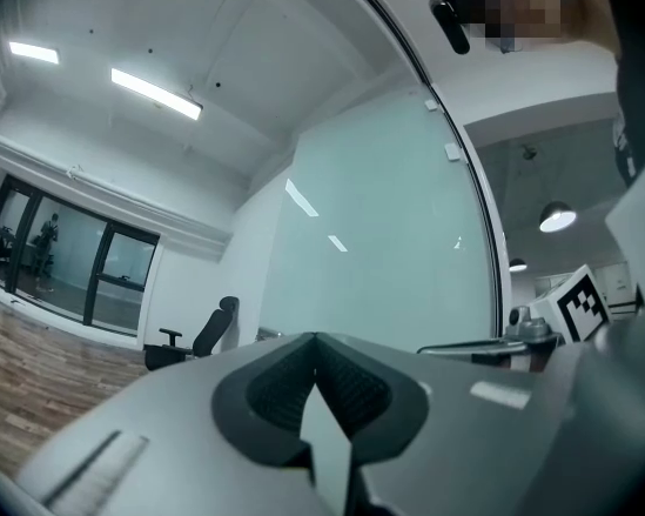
When you look at this photo, can you tell me which of the two, point (287, 104) or point (371, 246), is positioned farther away from the camera that took it? Answer: Point (287, 104) is more distant.
Using depth, how far is point (153, 229) from point (256, 174)? Answer: Straight line: 1.87 meters.
Depth estimate for point (445, 133), please. Answer: That's 0.51 meters.
Looking at this photo, what's the depth of point (153, 229)? Answer: It's 1.93 meters away.
Tell me how far into the scene point (196, 152) sits, measured from the camera. Answer: Point (196, 152) sits about 2.28 meters away.
Tell me: point (256, 174) or point (170, 276), which is nearer the camera? Answer: Point (170, 276), I think.
What is the Euclidean distance between point (445, 133) and point (170, 276)? Answer: Looks like 3.23 meters.
